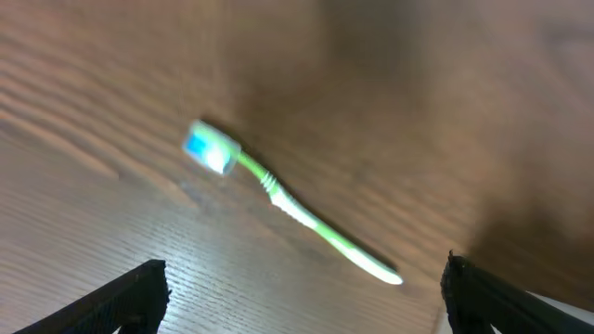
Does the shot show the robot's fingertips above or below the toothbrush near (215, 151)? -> below
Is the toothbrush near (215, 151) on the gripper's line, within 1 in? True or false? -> false
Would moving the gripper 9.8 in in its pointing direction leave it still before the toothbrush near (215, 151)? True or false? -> false
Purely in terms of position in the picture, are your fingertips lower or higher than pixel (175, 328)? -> higher
